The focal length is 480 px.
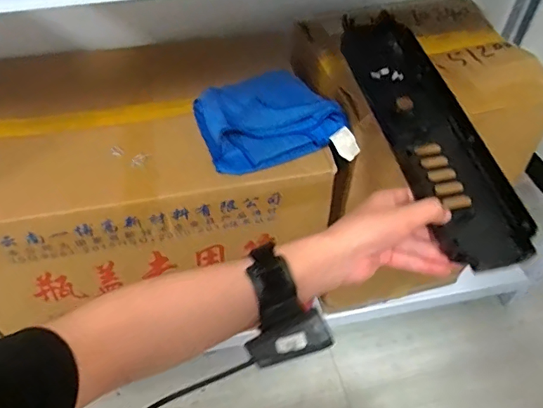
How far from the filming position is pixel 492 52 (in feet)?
2.52

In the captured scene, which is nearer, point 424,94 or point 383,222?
point 383,222

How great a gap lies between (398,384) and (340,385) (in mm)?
134

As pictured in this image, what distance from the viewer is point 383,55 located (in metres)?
0.61

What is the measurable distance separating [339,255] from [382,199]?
0.251ft

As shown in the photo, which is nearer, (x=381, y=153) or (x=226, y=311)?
(x=226, y=311)

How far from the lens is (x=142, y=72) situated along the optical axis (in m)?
0.92

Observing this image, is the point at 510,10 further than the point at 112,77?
Yes

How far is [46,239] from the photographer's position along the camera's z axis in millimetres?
664

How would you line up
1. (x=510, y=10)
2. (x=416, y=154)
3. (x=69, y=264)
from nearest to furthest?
(x=416, y=154) → (x=69, y=264) → (x=510, y=10)

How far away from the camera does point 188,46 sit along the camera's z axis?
0.93 m

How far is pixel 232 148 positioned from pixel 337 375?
690 mm

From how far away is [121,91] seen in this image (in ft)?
2.98

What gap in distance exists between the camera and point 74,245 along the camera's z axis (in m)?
0.68

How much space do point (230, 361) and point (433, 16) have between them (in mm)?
841

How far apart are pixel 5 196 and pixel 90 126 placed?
177 millimetres

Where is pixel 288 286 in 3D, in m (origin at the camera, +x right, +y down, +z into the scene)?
(0.014, 0.069, 0.406)

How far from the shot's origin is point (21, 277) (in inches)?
27.59

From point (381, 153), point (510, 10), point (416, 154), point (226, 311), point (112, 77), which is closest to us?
point (226, 311)

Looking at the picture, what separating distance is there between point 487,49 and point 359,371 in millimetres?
739

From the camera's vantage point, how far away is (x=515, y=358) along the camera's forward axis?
3.946 ft

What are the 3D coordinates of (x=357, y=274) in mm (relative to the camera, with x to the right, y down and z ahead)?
(77, 64, 438)

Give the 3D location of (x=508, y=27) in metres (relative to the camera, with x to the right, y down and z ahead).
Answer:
(0.517, -0.386, 1.077)
